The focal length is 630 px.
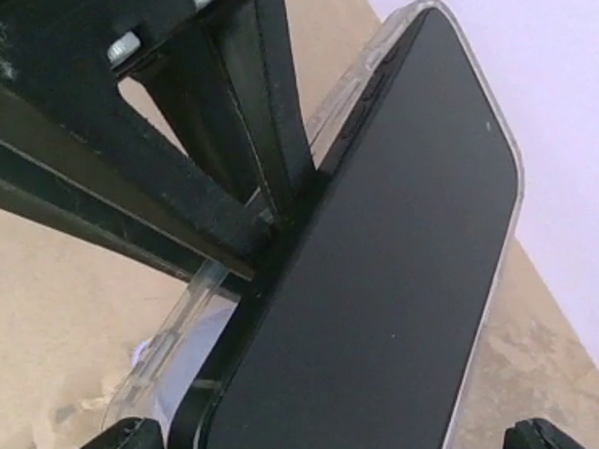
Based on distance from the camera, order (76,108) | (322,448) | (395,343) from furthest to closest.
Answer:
(395,343) > (322,448) > (76,108)

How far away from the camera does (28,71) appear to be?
87mm

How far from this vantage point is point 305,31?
1.789 ft

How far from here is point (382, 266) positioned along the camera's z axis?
136 mm

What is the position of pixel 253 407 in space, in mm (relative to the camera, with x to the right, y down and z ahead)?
(-7, 30, 103)

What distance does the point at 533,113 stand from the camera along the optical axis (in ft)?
1.696

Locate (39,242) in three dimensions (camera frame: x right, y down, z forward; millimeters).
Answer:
(-142, 10, 350)

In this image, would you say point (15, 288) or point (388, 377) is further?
point (15, 288)

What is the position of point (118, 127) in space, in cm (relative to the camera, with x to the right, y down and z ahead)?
(-2.8, -1.5, 9.9)

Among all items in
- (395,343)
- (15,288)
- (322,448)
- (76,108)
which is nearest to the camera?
(76,108)

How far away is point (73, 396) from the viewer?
0.322 m

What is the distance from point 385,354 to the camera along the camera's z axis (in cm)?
13.3

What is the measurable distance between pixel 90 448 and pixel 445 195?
0.110 m

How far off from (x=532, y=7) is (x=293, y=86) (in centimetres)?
43.4

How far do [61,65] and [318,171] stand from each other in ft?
0.198

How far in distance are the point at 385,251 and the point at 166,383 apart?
0.054 metres

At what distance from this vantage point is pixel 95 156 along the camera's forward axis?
0.097 metres

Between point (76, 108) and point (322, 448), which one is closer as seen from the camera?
point (76, 108)

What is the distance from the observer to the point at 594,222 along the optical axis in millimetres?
502

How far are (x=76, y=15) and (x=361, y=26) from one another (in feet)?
1.734

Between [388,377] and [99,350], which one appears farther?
[99,350]

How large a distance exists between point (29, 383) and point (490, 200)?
0.808 ft

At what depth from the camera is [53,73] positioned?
0.090 meters
